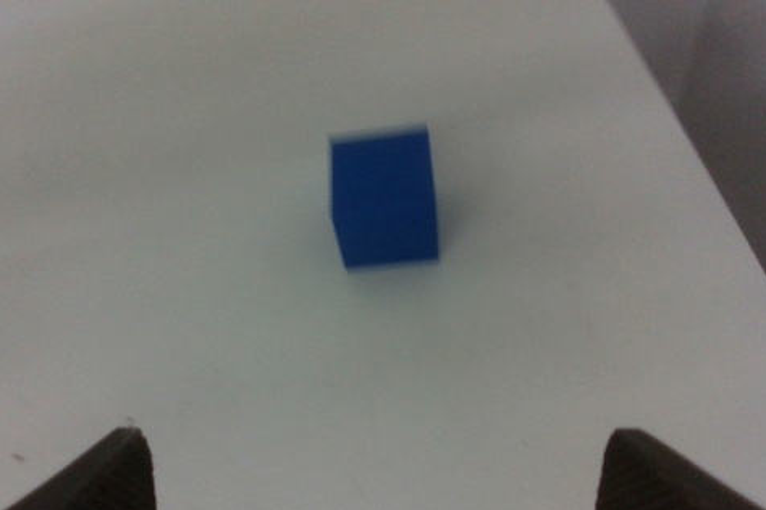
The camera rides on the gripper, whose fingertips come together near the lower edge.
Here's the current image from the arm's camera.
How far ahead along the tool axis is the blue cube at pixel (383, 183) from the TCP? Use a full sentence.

Ignoring sideways offset, the blue cube at pixel (383, 183) is ahead of the fingertips along the approach axis by 24.1 centimetres.

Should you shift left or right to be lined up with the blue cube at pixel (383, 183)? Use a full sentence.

The blue cube at pixel (383, 183) is positioned to the gripper's right.

